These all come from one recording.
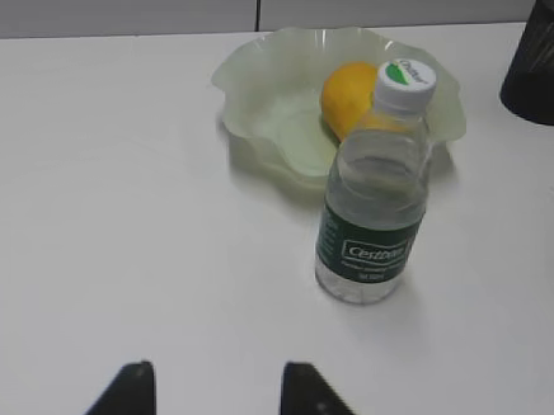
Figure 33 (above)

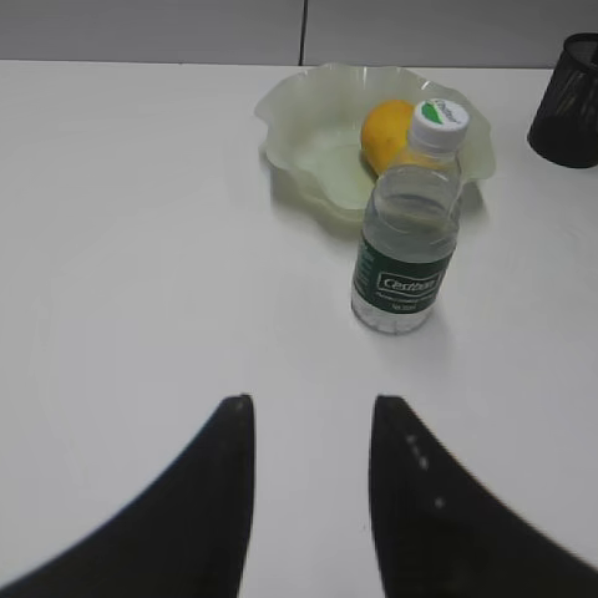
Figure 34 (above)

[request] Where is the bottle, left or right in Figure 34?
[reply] Right
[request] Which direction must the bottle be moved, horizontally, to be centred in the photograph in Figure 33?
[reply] Left
